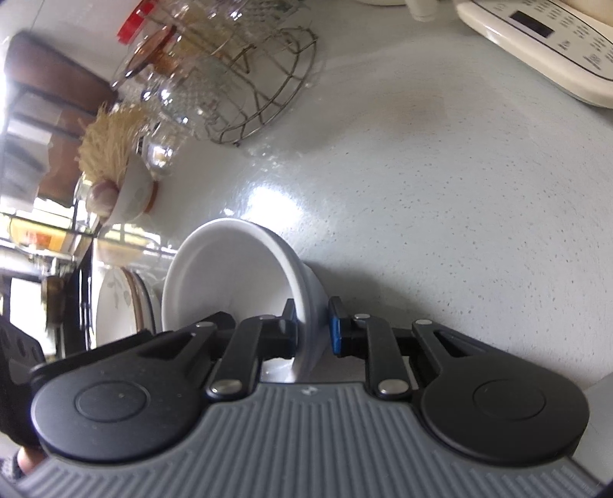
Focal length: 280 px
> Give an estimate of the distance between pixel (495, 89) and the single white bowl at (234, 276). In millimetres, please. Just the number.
217
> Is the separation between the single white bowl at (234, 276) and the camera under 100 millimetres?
no
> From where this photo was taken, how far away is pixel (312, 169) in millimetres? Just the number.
213
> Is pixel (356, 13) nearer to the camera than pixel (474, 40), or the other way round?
pixel (474, 40)
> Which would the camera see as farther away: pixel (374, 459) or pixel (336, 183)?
pixel (336, 183)
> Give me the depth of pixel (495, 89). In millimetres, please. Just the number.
141
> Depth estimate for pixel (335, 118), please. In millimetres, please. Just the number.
211
